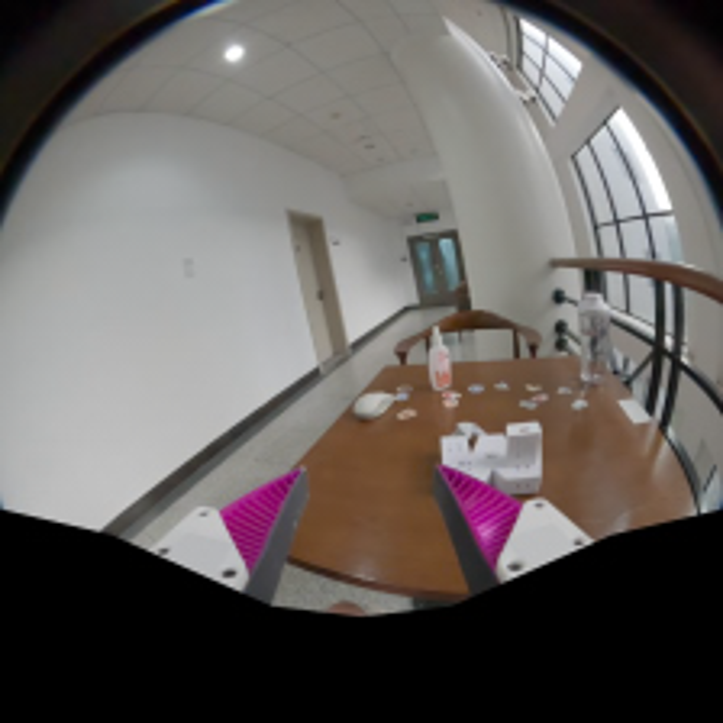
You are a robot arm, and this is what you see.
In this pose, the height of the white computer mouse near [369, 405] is 3.5 cm.
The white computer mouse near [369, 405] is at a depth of 59.6 cm.
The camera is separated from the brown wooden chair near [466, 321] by 127.3 cm.
